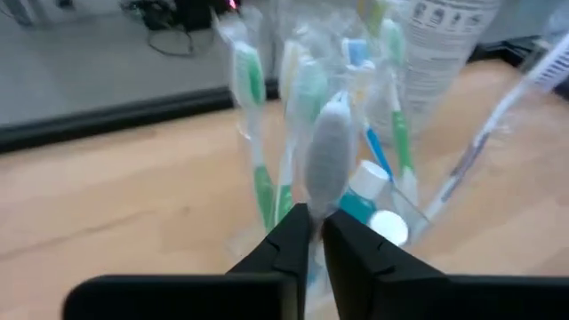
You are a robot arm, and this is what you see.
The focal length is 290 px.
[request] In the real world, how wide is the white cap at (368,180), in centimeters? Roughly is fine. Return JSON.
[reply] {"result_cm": 2}
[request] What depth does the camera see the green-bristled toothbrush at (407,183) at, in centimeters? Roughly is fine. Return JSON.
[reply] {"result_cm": 24}
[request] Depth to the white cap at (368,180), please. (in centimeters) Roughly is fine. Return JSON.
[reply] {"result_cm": 20}
